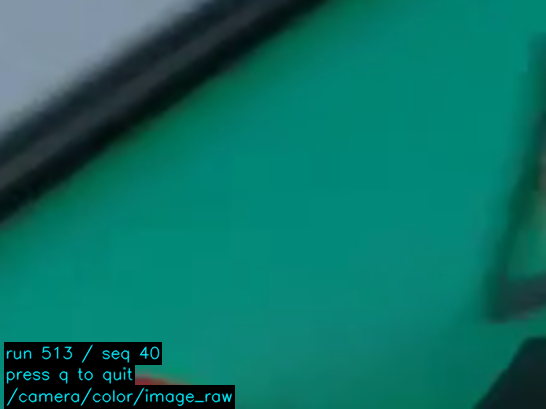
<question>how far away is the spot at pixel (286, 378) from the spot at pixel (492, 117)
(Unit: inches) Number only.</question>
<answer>4.7</answer>
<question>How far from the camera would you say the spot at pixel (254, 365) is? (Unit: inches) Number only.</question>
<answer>10.9</answer>
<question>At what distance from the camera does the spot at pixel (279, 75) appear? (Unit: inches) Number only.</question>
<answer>12.2</answer>
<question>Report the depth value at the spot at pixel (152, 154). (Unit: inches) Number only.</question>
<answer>12.1</answer>
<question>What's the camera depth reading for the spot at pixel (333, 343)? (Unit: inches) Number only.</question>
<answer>10.8</answer>
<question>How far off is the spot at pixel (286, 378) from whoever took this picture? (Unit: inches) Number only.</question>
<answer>10.8</answer>
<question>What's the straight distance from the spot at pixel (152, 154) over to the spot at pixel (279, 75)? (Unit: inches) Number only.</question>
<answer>2.1</answer>
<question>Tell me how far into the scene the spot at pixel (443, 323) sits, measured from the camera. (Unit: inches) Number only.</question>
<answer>10.6</answer>
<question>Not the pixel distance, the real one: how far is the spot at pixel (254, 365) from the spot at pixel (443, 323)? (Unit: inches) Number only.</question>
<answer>2.6</answer>
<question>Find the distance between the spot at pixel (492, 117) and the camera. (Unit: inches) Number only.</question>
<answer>11.4</answer>
